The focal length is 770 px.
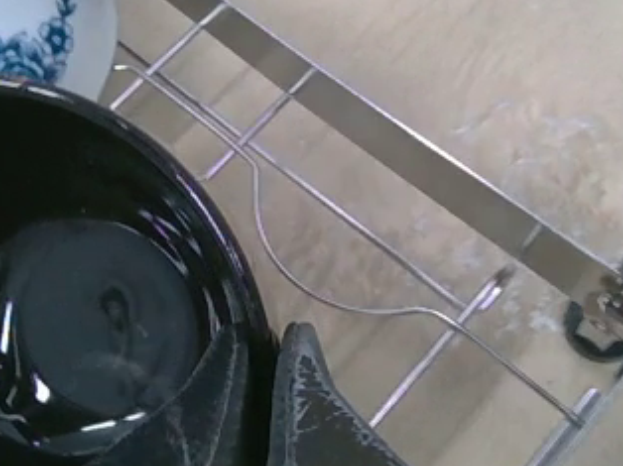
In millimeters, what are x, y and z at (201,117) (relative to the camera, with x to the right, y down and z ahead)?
(-41, -43, 286)

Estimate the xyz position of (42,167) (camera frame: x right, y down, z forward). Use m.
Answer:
(-0.054, -0.013, 0.156)

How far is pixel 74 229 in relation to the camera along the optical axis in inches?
6.61

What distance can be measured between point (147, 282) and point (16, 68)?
0.266ft

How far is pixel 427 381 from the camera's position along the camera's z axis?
242 millimetres

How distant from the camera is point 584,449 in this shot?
0.23 metres

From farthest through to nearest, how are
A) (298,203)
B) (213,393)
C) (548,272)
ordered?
(298,203) → (548,272) → (213,393)

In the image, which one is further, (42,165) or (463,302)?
(463,302)

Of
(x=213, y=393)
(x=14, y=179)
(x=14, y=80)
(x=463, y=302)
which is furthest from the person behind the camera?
(x=463, y=302)

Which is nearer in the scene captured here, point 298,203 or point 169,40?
point 298,203

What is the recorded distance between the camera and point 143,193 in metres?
0.15

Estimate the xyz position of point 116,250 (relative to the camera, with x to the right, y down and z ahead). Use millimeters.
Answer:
(-42, 4, 167)

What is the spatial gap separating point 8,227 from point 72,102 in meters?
0.05

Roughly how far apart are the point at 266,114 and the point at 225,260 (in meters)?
0.16

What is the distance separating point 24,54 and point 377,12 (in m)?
0.14

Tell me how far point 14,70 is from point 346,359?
13.1 centimetres

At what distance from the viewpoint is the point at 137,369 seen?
0.548 ft

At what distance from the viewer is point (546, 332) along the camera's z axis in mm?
243

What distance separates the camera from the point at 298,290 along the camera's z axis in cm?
25.8

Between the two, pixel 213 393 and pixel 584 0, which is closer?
pixel 213 393

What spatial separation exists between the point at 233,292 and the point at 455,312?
0.13 metres

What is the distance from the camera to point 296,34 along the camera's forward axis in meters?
0.30

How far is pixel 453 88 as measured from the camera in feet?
0.92
